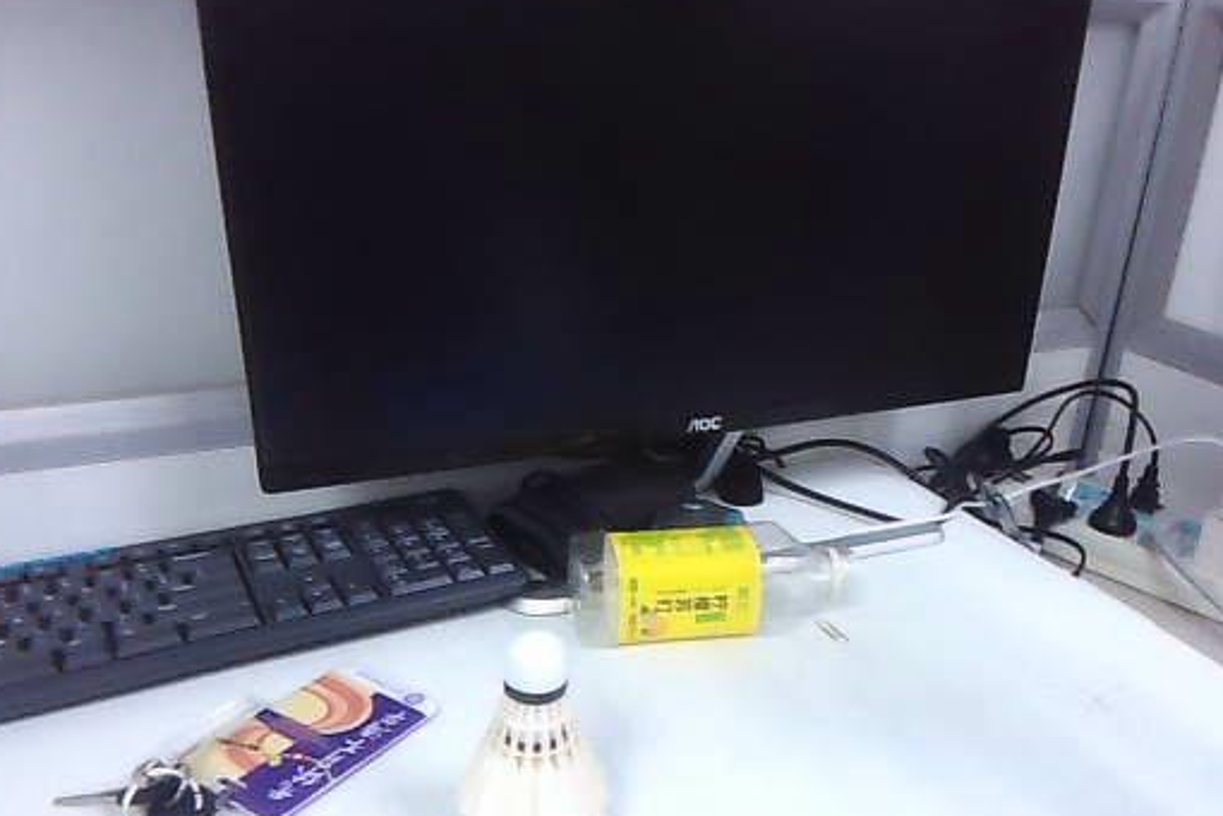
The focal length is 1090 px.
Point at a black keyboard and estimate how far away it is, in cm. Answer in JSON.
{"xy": [3, 644], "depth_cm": 55.4}
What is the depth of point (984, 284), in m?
0.758
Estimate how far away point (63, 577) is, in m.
0.617
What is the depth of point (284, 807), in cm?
48.6
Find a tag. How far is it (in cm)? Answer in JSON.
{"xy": [691, 584], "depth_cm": 61.2}
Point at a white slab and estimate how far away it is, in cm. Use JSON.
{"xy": [931, 795], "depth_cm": 52.6}
